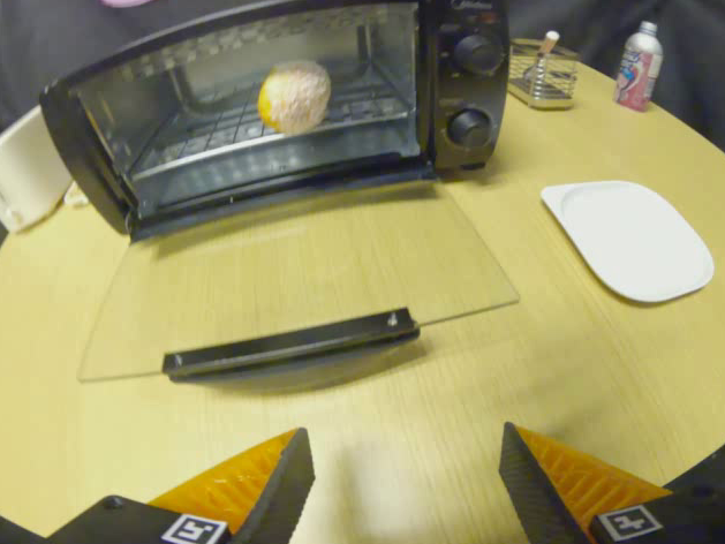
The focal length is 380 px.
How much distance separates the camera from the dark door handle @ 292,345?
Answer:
The depth is 19.8 centimetres.
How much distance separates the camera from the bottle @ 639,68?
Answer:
The depth is 36.7 centimetres.
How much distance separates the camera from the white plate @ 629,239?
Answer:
The depth is 25.8 centimetres.
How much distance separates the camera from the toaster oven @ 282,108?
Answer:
The depth is 23.7 centimetres.
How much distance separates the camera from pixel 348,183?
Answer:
The depth is 29.8 centimetres.
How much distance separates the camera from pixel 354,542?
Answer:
The depth is 15.0 centimetres.
